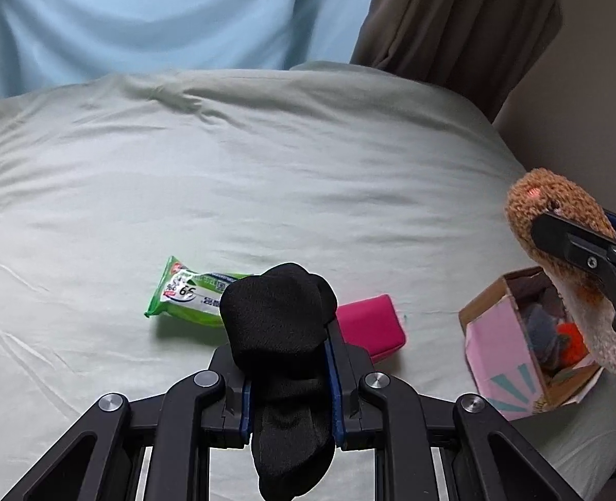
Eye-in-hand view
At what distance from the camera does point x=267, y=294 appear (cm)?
10.3 centimetres
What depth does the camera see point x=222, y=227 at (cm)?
39.3 centimetres
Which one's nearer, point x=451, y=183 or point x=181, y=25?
point x=451, y=183
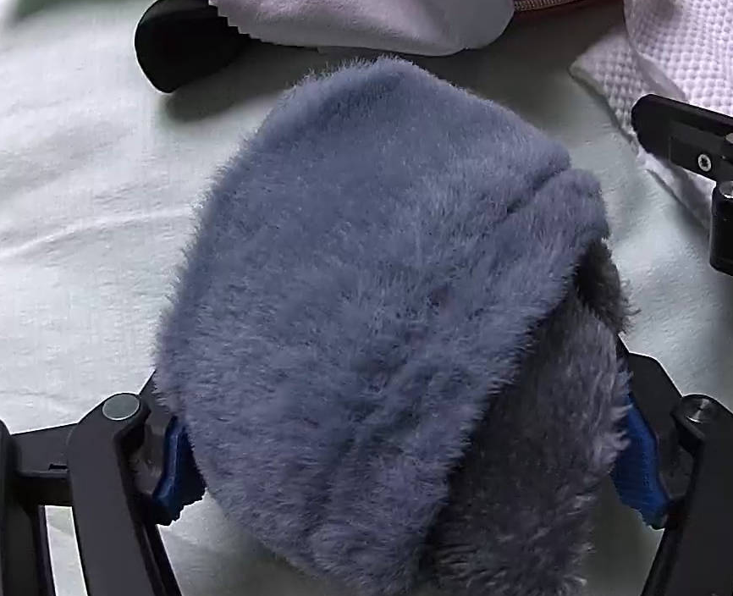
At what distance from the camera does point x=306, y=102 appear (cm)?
8.0 centimetres
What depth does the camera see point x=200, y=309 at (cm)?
7.9 centimetres
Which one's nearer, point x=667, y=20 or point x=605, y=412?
point x=605, y=412
